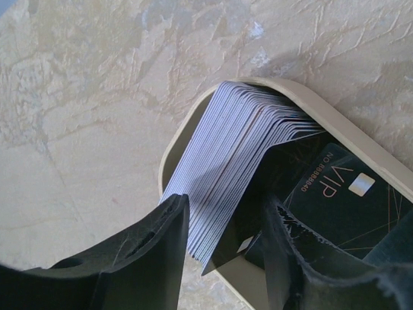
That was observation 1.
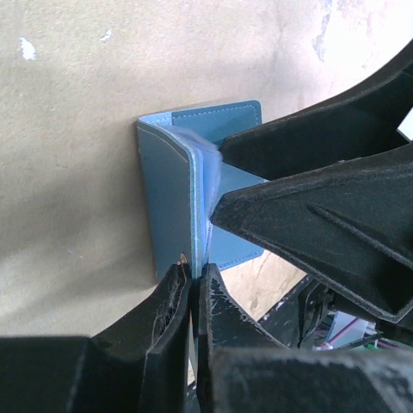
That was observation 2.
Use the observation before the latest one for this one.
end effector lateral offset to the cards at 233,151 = 0.2 inches to the right
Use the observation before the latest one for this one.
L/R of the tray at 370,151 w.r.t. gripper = right
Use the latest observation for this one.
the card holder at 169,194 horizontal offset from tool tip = 0.5 inches to the left
